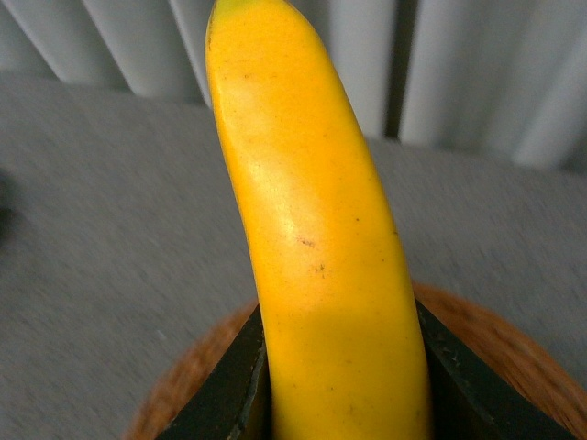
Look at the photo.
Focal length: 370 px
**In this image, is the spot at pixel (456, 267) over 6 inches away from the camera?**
Yes.

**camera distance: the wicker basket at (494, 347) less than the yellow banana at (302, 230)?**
No.

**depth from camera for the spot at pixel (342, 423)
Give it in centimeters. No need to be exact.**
Roughly 7 centimeters.

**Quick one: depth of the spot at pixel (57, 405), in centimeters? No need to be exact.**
Roughly 29 centimeters.

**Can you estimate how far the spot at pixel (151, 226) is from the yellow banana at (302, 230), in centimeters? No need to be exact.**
Roughly 36 centimeters.

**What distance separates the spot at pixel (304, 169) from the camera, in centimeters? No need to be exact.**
Roughly 8 centimeters.

